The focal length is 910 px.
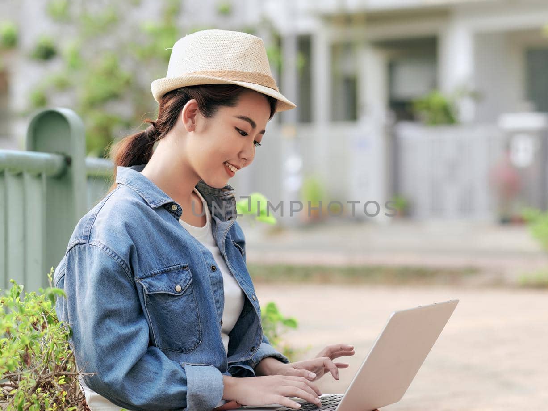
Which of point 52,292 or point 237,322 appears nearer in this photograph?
point 52,292

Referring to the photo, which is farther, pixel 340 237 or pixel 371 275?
pixel 340 237

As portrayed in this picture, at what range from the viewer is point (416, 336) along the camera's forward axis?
2206mm

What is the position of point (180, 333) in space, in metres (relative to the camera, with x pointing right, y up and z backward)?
(-0.22, -0.30, -2.18)

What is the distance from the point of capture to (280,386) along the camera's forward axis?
217 centimetres

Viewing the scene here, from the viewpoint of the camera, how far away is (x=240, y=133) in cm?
231

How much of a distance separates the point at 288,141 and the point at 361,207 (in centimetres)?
186

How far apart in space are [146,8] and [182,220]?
15.3m

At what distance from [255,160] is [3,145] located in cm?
636

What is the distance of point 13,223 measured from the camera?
3099 millimetres

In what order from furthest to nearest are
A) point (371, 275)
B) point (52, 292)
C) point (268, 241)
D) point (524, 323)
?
point (268, 241) → point (371, 275) → point (524, 323) → point (52, 292)

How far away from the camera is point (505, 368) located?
5521mm

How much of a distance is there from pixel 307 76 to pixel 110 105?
26.8 feet

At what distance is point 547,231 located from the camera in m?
9.26

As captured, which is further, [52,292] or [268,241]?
[268,241]

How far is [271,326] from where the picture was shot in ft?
13.7

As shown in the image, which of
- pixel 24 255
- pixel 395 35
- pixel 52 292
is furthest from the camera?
pixel 395 35

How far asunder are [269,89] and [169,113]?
271 millimetres

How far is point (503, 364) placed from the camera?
223 inches

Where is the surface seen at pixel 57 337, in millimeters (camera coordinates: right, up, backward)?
(-488, -297, -2065)

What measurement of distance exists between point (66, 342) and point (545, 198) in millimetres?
14105

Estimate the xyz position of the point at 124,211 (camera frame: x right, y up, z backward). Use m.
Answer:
(-0.35, -0.01, -2.16)

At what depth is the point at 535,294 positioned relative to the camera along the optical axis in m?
9.16
